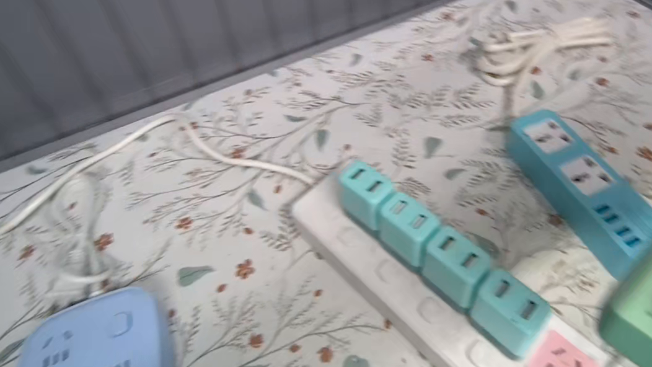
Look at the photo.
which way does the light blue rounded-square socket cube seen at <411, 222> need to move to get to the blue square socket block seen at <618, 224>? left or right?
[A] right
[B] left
[A] right
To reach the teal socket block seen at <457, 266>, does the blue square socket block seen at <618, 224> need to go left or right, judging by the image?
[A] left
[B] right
[A] left
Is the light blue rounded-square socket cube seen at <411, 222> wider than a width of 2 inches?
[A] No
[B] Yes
[A] No
